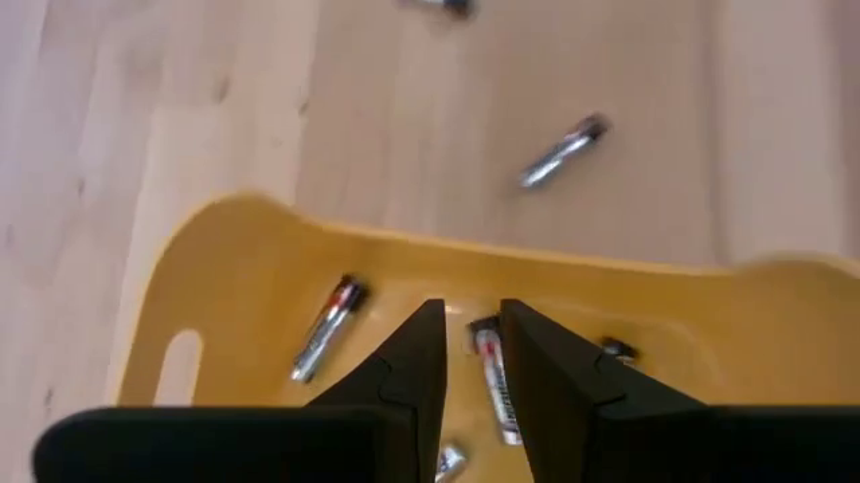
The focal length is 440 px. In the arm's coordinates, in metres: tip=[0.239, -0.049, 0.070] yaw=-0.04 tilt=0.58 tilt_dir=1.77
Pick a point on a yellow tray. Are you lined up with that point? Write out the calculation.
Yellow tray: at (745, 333)
Where the gripper would land: (486, 329)
Error right in the image ~ 0.095 m
Error up in the image ~ -0.002 m
Image right, in the arm's axes = (cos(yaw), sin(yaw)) = (cos(-0.04), sin(-0.04)) = (0.999, -0.040)
Image up, in the arm's axes = (-sin(yaw), cos(yaw)) = (0.040, 0.999)
Move = error right * image right + error up * image up = 0.095 * (0.999, -0.040) + (-0.002) * (0.040, 0.999) = (0.095, -0.006) m
Target = tip + move = (0.239, -0.049) + (0.095, -0.006) = (0.334, -0.055) m
Distance to move = sqrt(0.095**2 + (-0.006)**2) = 0.095 m
Lined up (within 0.02 m)? 0.095 >= 0.02, so no
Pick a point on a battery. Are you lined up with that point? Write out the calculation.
Battery: at (347, 297)
Where the gripper would land: (486, 329)
Error right in the image ~ -0.063 m
Error up in the image ~ 0.016 m
Image right, in the arm's axes = (cos(yaw), sin(yaw)) = (cos(-0.04), sin(-0.04)) = (0.999, -0.040)
Image up, in the arm's axes = (-sin(yaw), cos(yaw)) = (0.040, 0.999)
Move = error right * image right + error up * image up = -0.063 * (0.999, -0.040) + 0.016 * (0.040, 0.999) = (-0.062, 0.019) m
Target = tip + move = (0.239, -0.049) + (-0.062, 0.019) = (0.177, -0.030) m
Distance to move = sqrt((-0.062)**2 + 0.019**2) = 0.065 m
Lined up (within 0.02 m)? 0.065 >= 0.02, so no
